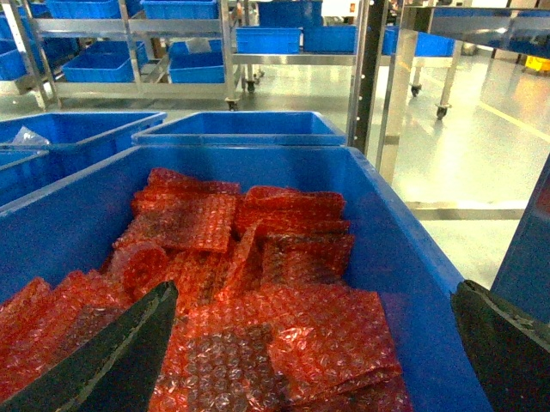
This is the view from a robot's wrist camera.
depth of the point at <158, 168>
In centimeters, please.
Approximately 52 centimeters.
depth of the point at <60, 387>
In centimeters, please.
Approximately 6 centimeters.
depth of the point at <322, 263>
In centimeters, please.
Approximately 44 centimeters.
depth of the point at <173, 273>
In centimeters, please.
Approximately 34 centimeters.
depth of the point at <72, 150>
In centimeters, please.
Approximately 56 centimeters.
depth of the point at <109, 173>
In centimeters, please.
Approximately 44 centimeters.
